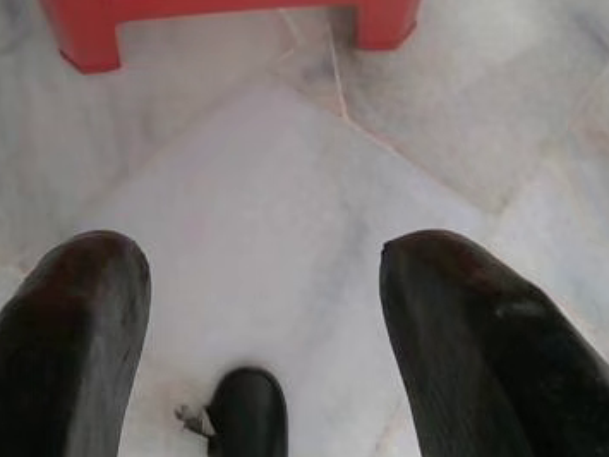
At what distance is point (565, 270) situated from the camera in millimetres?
688

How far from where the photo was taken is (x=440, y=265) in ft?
0.295

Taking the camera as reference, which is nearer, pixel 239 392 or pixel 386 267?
pixel 386 267

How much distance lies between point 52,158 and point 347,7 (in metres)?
0.328

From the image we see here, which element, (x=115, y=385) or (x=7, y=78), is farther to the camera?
(x=7, y=78)

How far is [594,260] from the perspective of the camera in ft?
2.267

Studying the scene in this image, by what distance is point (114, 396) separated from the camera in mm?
81

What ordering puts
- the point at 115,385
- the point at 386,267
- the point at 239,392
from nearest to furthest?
the point at 115,385 < the point at 386,267 < the point at 239,392

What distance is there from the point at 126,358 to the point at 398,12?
0.564 metres

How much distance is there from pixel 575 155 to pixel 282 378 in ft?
1.175

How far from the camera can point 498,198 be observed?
2.253 feet

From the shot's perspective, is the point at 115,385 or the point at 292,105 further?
the point at 292,105

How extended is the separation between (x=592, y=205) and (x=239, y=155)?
346 mm

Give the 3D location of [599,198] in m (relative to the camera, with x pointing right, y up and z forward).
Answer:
(0.283, 0.030, 0.695)

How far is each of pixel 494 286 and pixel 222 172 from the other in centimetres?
59.7

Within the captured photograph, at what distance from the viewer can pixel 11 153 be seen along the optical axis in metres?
0.650

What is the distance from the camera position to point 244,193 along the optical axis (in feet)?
2.185

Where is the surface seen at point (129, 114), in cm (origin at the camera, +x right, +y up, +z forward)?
(-17.3, 11.2, 66.2)

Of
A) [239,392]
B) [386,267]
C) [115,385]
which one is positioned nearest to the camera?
[115,385]

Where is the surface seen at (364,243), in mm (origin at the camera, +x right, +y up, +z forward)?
(56, -14, 673)

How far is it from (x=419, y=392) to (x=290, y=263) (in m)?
0.574

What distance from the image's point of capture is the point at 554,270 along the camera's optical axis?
27.03 inches

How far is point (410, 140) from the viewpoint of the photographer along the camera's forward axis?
0.683 metres
